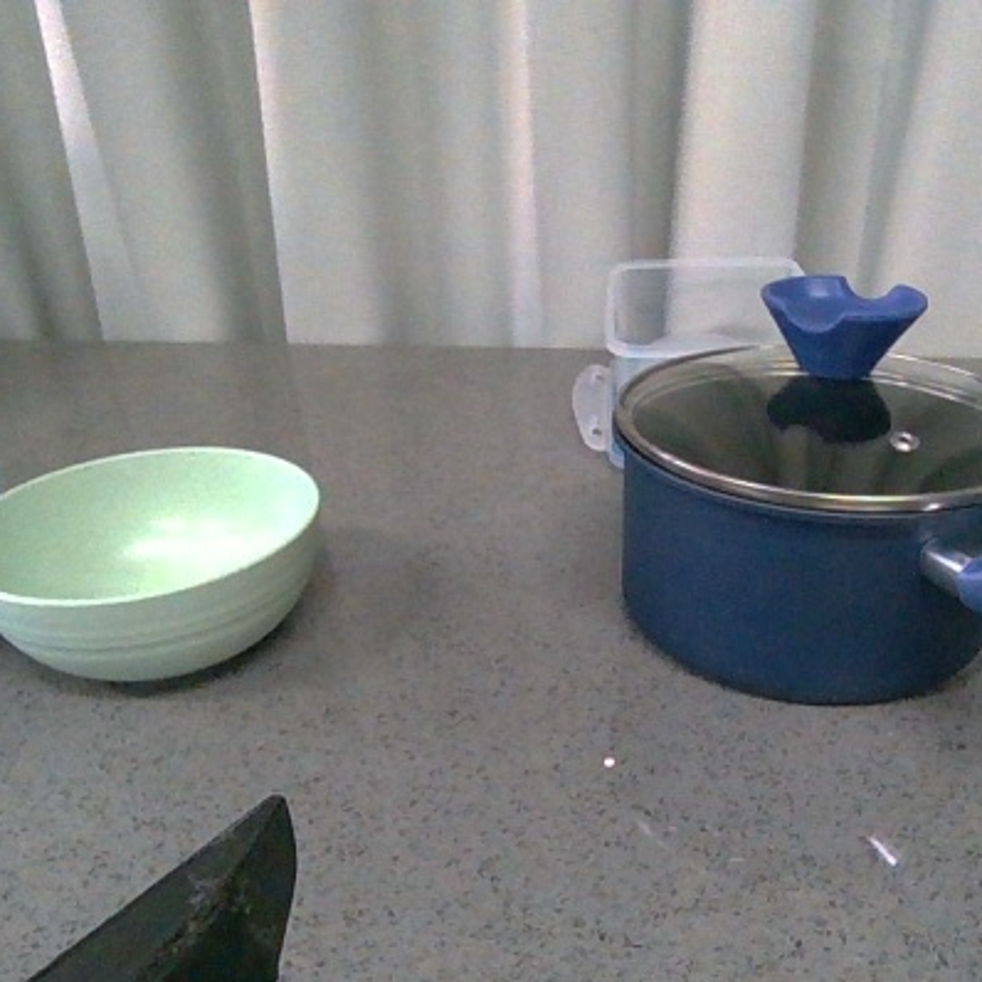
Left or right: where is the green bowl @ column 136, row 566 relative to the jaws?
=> left
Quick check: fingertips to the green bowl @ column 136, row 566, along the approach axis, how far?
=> 30.9 cm
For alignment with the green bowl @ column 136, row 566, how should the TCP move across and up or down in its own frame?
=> 21.6 cm to the left; 13.4 cm down
